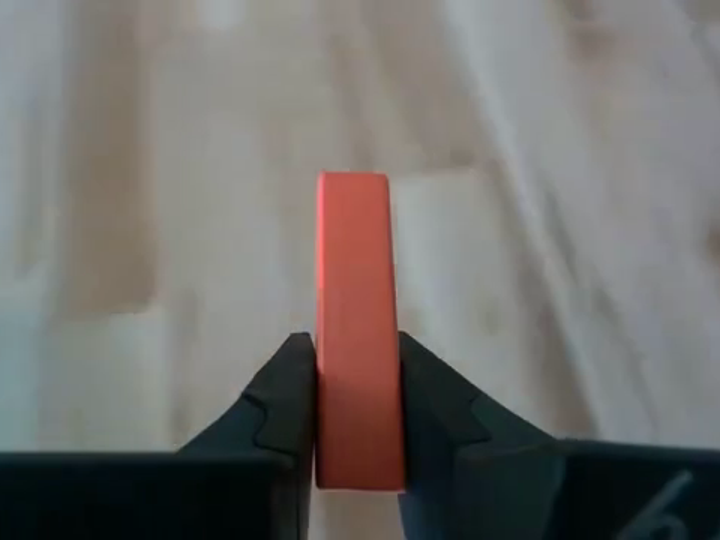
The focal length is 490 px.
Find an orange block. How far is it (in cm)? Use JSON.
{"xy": [359, 447], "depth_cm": 7.9}
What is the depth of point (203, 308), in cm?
16.9
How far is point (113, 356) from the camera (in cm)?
16.5
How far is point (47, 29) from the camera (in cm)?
22.0
